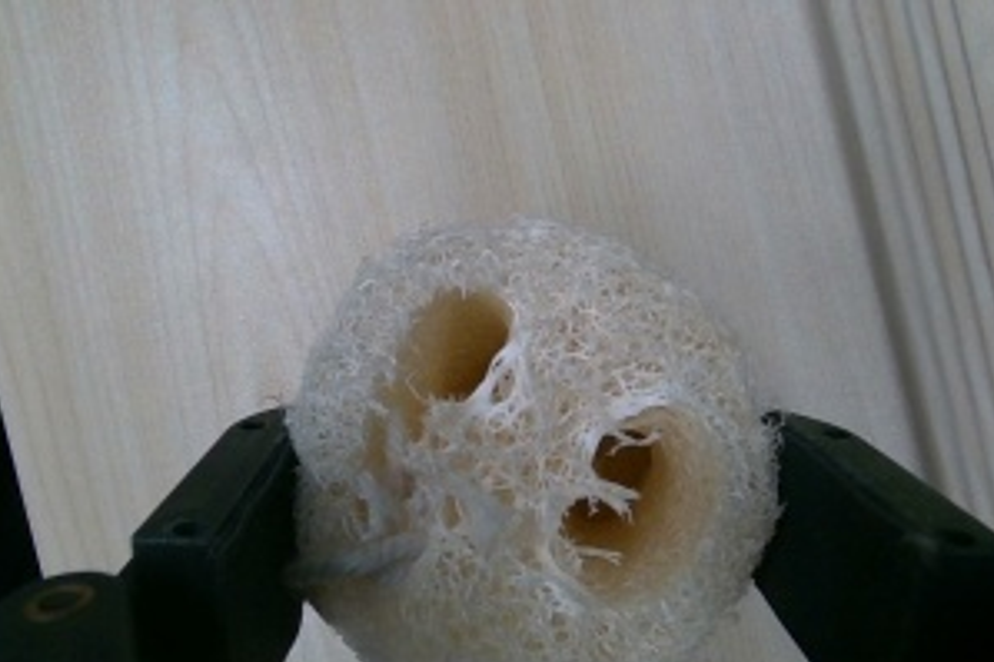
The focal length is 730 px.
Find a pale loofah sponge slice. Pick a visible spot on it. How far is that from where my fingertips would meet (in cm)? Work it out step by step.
Where the fingertips would meet: pixel (518, 441), depth: about 11.2 cm
Pale loofah sponge slice: pixel (533, 440), depth: about 7.4 cm
Forward = object depth - fingertip depth = 7.4 - 11.2 = -3.8 cm
Right of the fingertips: about -0.1 cm
Down from the fingertips: about -0.2 cm
Total distance = sqrt(forward^2 + right^2 + down^2) = sqrt((-3.8)^2 + (-0.1)^2 + (-0.2)^2) = 3.8 cm
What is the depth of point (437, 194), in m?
0.166
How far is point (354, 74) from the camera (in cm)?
16.7
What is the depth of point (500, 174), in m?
0.164
